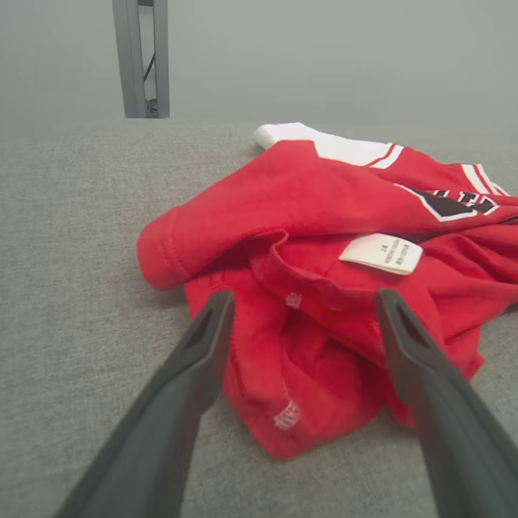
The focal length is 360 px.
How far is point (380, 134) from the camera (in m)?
0.460
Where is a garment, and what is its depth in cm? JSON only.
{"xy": [255, 239], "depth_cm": 14.7}
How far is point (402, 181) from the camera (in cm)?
29.7
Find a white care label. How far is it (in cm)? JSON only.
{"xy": [385, 252], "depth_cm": 15.3}
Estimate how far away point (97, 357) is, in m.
0.139
